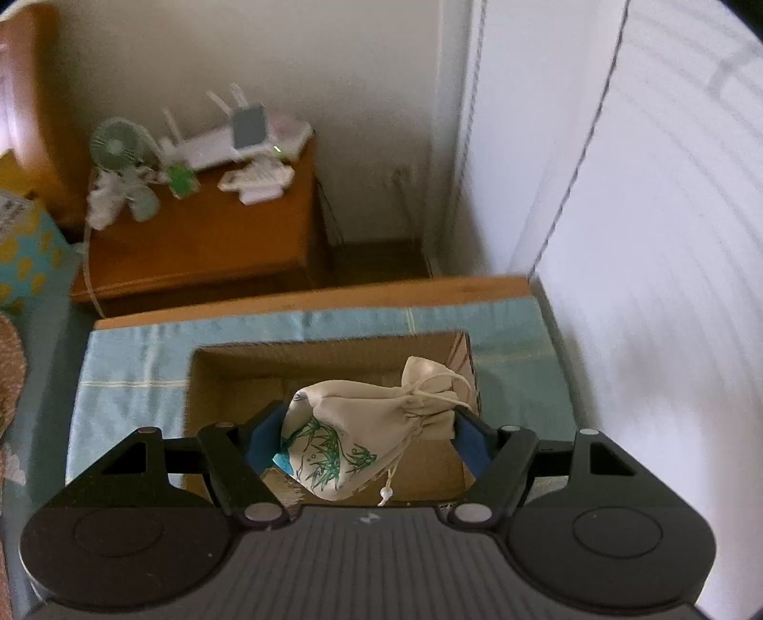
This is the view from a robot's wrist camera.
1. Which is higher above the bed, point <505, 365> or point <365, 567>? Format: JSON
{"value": "point <365, 567>"}
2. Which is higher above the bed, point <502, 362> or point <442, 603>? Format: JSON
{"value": "point <442, 603>"}
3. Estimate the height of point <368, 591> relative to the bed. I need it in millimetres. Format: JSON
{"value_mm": 259}
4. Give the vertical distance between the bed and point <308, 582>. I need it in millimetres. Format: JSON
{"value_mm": 259}
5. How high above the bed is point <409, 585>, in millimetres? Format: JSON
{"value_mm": 259}
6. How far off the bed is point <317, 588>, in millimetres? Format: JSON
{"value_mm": 260}
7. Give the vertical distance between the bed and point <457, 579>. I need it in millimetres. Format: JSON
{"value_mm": 258}
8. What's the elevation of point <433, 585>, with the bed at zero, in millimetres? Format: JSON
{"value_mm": 259}
